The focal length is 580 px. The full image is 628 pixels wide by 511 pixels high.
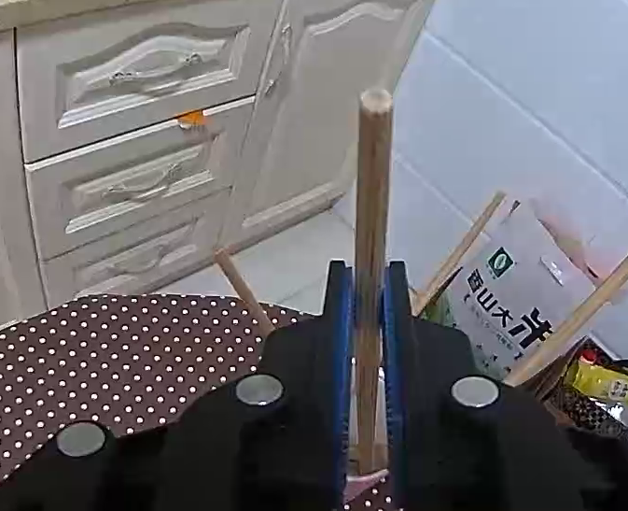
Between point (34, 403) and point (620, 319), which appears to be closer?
point (34, 403)

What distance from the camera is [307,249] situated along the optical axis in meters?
1.440

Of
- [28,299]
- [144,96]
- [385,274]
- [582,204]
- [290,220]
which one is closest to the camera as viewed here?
[385,274]

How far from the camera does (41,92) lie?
0.625 meters

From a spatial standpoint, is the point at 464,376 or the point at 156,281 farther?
the point at 156,281

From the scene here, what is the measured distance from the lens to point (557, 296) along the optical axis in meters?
0.922

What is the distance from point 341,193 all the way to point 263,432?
1.416 metres

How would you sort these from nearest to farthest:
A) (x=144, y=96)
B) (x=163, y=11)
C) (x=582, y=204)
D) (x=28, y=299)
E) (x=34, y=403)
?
(x=34, y=403) → (x=163, y=11) → (x=144, y=96) → (x=28, y=299) → (x=582, y=204)

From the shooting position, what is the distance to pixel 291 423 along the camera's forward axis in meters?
0.083

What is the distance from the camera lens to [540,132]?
3.285 feet

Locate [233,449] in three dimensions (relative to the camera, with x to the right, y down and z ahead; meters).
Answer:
(-0.011, 0.026, 0.074)

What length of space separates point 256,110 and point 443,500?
92.6cm

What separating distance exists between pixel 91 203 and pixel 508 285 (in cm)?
71.6

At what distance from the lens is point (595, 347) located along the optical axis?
3.578 ft

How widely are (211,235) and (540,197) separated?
2.189 feet

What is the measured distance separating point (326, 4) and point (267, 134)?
0.274 meters

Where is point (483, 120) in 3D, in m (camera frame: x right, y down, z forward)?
(0.336, -0.263, 1.085)

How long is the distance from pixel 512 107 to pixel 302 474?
3.504ft

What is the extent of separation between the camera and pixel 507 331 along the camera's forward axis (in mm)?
1036

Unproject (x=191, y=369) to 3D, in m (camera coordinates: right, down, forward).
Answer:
(-0.093, 0.089, 0.428)

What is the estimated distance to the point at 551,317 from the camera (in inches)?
37.33

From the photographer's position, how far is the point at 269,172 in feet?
3.757
